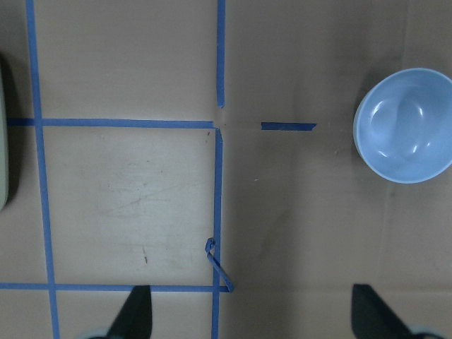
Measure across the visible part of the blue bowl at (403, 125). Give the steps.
Actual span ~ 13.6 cm
Edge pixels: (402, 70), (402, 183)
Span in pixels = 183 - 70 = 113 px
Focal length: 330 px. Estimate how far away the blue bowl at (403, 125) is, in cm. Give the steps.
Depth = focal length * actual span / span in pixels = 330 * 13.6 / 113 = 39.7 cm
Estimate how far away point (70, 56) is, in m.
0.419
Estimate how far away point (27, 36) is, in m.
0.414
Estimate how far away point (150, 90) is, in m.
0.429
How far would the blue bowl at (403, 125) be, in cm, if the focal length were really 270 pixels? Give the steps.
Depth = focal length * actual span / span in pixels = 270 * 13.6 / 113 = 32.5 cm
